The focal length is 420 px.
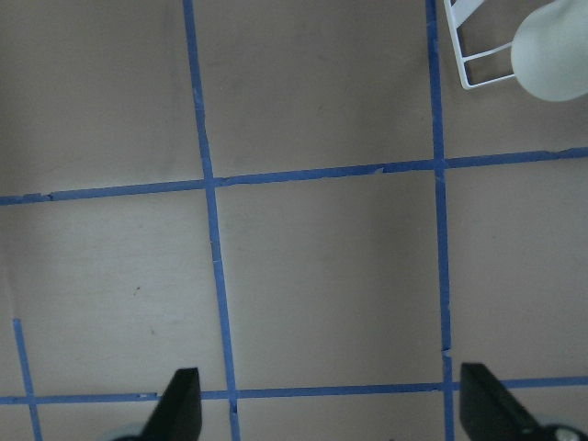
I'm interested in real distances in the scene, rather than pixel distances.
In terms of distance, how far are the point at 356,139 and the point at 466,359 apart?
0.263 m

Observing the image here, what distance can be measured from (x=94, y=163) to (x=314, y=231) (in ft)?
0.817

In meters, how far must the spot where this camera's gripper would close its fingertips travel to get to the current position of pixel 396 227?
0.301

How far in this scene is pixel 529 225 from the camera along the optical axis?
430 millimetres

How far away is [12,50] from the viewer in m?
0.448

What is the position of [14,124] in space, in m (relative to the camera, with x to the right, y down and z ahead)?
(-0.310, -0.102, 0.459)

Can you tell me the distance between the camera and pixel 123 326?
0.483 meters

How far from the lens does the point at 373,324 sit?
1.506 feet

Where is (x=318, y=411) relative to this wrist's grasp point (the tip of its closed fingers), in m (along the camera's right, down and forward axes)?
(0.011, 0.158, 0.319)

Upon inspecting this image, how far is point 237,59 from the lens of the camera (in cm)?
43.1

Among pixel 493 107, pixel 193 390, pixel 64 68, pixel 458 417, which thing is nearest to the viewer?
pixel 193 390

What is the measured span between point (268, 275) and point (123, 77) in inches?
10.15

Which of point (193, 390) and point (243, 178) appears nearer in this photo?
point (193, 390)

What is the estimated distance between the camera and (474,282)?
443 millimetres

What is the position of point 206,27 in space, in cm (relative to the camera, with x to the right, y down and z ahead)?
(-9.4, -19.3, 42.9)

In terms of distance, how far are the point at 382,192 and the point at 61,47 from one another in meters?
0.369

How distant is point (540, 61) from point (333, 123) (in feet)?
0.615

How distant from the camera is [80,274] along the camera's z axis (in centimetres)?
47.8

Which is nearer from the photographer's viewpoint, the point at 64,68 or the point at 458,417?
the point at 64,68

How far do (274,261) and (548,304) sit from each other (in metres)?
0.289

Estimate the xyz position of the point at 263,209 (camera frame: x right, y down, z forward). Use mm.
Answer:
(-38, -8, 451)

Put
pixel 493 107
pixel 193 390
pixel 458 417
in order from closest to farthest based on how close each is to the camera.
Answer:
pixel 193 390
pixel 493 107
pixel 458 417

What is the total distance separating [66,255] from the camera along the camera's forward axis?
0.476m

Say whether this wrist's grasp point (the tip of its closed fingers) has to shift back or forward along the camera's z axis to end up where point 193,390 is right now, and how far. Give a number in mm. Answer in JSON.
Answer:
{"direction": "back", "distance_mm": 25}

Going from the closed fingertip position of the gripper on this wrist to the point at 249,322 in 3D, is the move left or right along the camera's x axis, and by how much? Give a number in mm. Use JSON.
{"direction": "left", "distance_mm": 66}

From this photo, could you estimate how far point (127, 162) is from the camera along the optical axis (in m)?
0.456

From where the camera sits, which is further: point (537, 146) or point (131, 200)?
point (131, 200)
